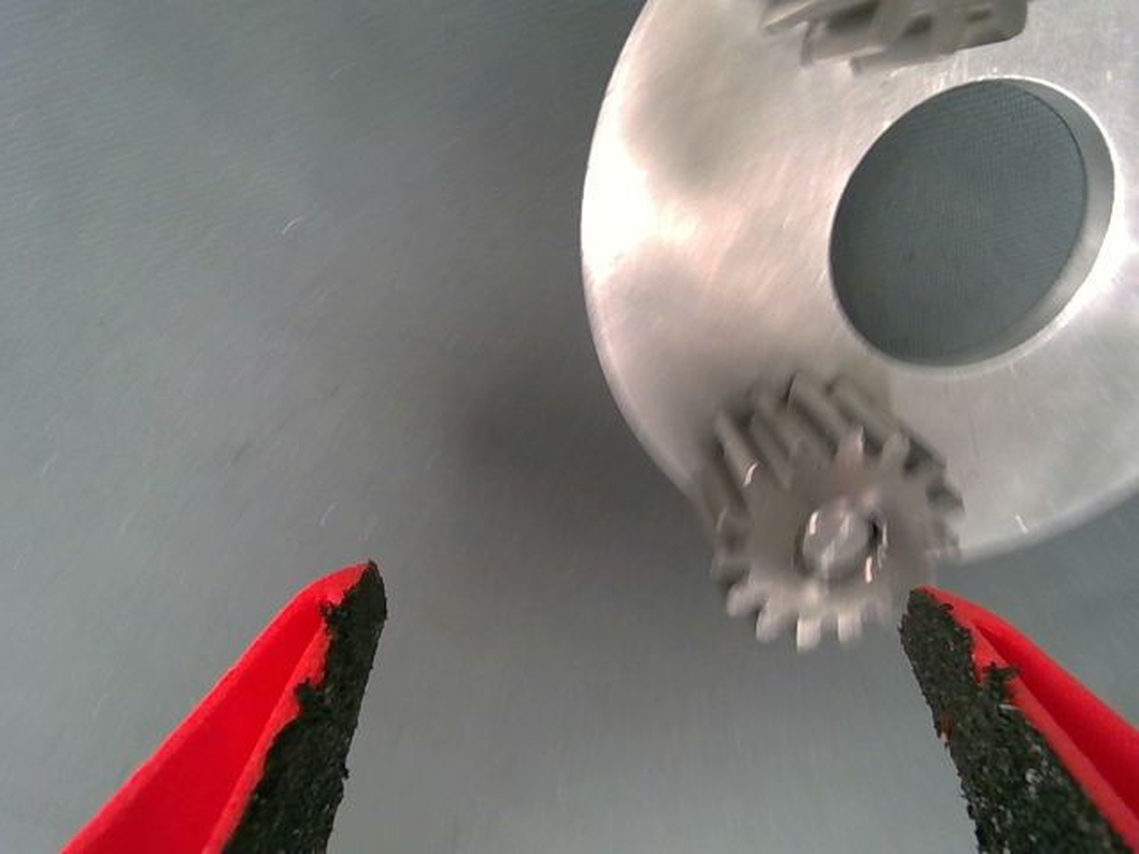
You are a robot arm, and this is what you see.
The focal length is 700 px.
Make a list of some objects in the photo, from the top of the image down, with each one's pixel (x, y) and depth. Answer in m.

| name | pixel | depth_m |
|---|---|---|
| silver metal disc | [721, 159] | 0.111 |
| metal gear | [821, 509] | 0.112 |

